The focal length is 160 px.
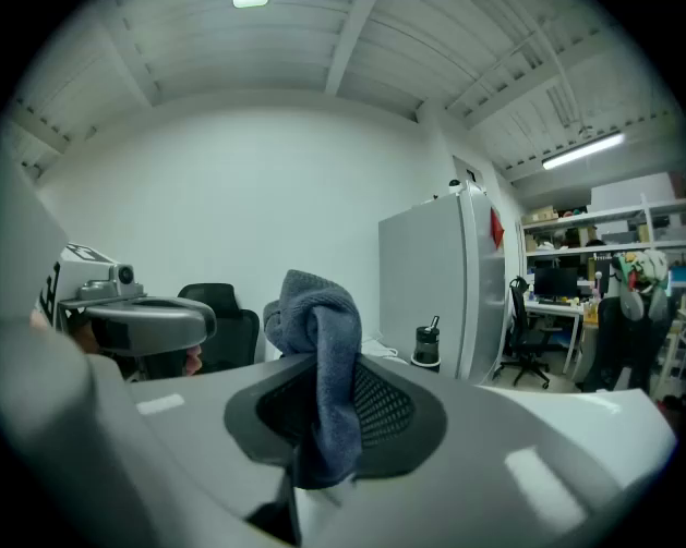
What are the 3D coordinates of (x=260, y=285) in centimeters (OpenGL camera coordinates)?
(-45.9, -6.7, -85.4)

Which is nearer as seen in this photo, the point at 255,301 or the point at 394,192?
the point at 255,301

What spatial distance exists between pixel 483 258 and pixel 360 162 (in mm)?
991

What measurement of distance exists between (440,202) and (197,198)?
1.279 m

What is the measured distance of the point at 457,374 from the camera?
1.691ft

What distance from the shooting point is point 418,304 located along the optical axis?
712mm

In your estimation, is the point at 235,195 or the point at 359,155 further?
the point at 359,155

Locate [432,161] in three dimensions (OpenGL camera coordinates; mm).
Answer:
(793, 995, -1179)

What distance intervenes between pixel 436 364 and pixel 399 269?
499mm

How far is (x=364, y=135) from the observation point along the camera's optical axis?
1.045 meters

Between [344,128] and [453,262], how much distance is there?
1.220 meters

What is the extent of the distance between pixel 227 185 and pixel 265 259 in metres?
0.519

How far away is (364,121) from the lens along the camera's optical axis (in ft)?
3.444

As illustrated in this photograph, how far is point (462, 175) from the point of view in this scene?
1059 millimetres

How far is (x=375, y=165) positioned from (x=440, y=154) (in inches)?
24.70

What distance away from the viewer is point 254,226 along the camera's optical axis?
2.763ft

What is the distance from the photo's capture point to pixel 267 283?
0.866 m

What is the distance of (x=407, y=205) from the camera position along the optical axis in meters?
1.137

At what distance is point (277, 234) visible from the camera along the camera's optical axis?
88.1cm

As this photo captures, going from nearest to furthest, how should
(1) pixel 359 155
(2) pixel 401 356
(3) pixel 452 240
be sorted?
1. (3) pixel 452 240
2. (2) pixel 401 356
3. (1) pixel 359 155

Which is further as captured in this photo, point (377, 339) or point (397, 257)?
point (377, 339)

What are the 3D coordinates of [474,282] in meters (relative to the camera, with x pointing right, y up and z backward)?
(0.458, -0.031, -0.481)

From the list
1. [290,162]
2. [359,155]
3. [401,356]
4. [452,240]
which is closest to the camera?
[452,240]
